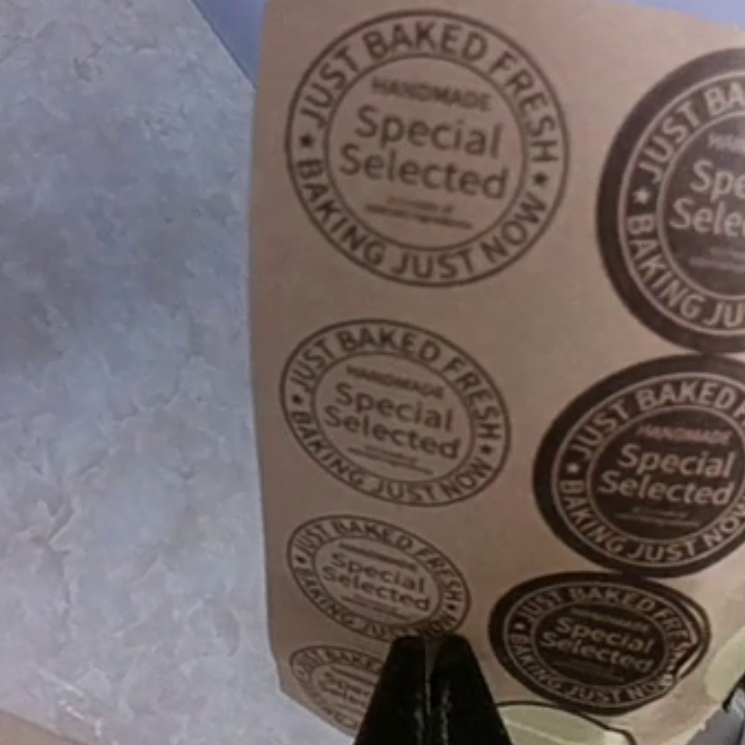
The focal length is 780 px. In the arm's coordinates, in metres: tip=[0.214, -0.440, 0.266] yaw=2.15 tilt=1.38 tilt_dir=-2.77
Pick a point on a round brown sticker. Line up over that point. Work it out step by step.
Round brown sticker: pixel (728, 173)
Where the gripper would land: (428, 664)
Offset right in the image ≈ -0.025 m (as if seen from straight overhead; perspective puts the point's pixel right of the landing spot)
Offset up in the image ≈ 0.019 m
Image right, in the arm's axes = (cos(yaw), sin(yaw)) = (cos(2.15), sin(2.15)) = (-0.547, 0.837)
Image up, in the arm's axes = (-sin(yaw), cos(yaw)) = (-0.837, -0.547)
Move = offset right × image right + offset up × image up = -0.025 × (-0.547, 0.837) + 0.019 × (-0.837, -0.547) = (-0.002, -0.031) m
New position = tip + move = (0.214, -0.440) + (-0.002, -0.031) = (0.212, -0.471) m
Distance to move = √((-0.002)² + (-0.031)²) = 0.031 m
Lined up already (within 0.02 m)? 0.031 ≥ 0.02, so no
